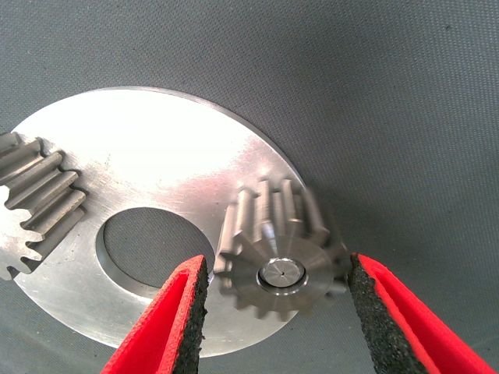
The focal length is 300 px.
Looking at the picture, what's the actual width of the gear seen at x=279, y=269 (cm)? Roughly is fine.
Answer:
I'd say 4 cm.
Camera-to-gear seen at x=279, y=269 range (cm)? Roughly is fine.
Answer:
Somewhere near 9 cm.
